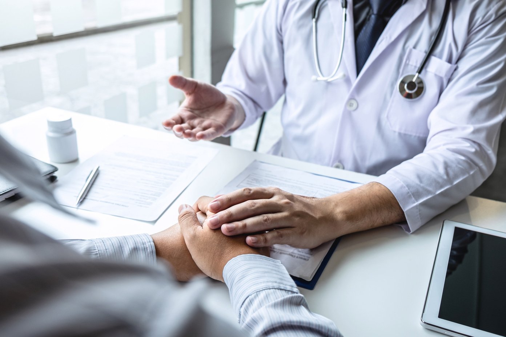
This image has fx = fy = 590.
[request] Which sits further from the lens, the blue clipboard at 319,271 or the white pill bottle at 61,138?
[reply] The white pill bottle
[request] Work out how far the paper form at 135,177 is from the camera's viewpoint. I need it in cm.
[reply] 106.7 centimetres
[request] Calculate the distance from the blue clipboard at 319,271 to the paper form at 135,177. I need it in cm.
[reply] 39.9 centimetres
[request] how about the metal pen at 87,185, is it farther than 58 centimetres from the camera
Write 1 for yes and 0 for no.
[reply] 1
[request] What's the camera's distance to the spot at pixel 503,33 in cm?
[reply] 118.8 centimetres
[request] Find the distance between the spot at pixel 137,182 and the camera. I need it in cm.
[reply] 105.2 centimetres
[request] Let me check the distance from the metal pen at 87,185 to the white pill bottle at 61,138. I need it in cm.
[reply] 12.4 centimetres
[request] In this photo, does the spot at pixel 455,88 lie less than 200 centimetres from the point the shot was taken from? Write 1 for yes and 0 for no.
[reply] 1
